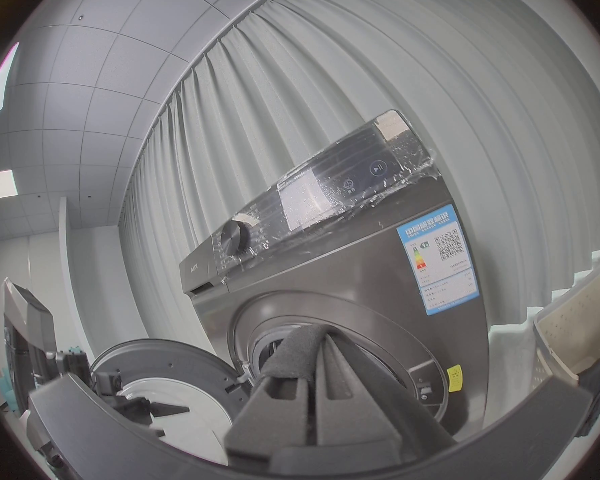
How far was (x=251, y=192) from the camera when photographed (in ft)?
3.045

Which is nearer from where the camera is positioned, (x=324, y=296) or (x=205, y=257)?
(x=324, y=296)

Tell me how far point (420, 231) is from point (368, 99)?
30.93 inches

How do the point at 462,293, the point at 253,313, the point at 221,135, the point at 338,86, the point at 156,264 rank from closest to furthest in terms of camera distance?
the point at 462,293
the point at 253,313
the point at 338,86
the point at 221,135
the point at 156,264

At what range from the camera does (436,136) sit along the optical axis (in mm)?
537

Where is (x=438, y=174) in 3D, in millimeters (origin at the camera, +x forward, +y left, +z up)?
(142, -142, 68)

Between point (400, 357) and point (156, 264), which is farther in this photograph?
point (156, 264)

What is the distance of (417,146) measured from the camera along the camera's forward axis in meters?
0.147

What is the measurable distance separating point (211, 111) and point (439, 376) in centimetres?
171.9

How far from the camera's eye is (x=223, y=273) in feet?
1.030

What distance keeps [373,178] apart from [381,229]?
5.7cm

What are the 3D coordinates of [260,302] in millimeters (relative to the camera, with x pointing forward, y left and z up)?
(297, 71, -110)

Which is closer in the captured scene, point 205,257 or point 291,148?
point 205,257

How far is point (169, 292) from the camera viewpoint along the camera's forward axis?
156.7 cm

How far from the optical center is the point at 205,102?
1.095 metres

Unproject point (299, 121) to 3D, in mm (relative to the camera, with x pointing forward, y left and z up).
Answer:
(762, 6, 586)

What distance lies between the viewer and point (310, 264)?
0.230m

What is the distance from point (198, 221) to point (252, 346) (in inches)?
42.51

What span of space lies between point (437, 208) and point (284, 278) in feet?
0.712

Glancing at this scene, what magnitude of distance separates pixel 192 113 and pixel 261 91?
30.91 inches

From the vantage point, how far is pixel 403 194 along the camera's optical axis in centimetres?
16.5

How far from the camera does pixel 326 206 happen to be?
0.668 feet

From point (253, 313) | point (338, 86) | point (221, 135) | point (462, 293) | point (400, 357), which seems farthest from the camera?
point (221, 135)
